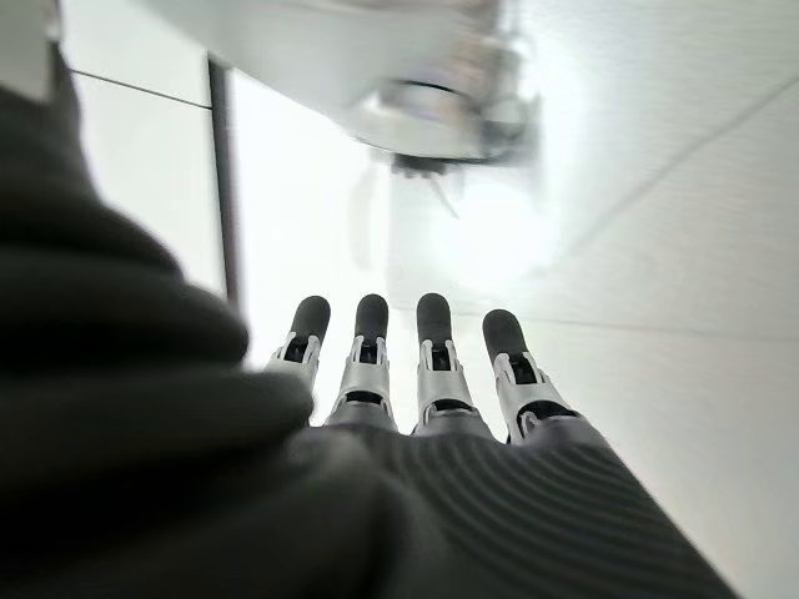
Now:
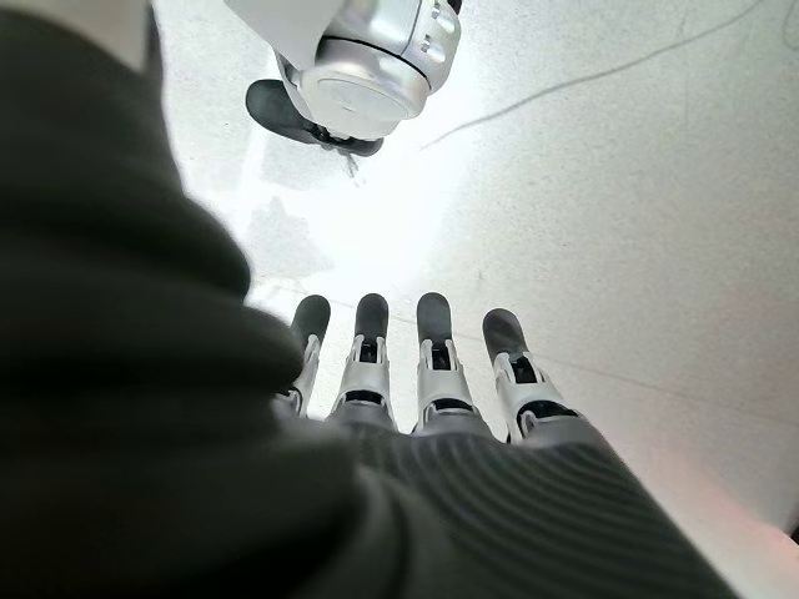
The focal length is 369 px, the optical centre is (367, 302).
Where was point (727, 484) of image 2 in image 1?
out of view
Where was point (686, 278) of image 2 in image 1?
out of view
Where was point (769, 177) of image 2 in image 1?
out of view
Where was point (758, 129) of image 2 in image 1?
out of view
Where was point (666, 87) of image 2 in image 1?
out of view
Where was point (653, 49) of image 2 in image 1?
out of view
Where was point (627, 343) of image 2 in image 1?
out of view
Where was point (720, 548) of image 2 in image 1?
out of view
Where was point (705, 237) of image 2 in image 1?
out of view
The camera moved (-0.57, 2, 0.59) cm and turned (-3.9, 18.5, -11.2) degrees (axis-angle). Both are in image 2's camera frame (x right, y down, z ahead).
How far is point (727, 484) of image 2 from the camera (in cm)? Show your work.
Match in image 1: out of view, so can't triangulate
Depth by eye ≈ 59.5 cm
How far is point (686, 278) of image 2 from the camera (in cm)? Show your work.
Match in image 1: out of view, so can't triangulate
Depth by eye ≈ 50.6 cm
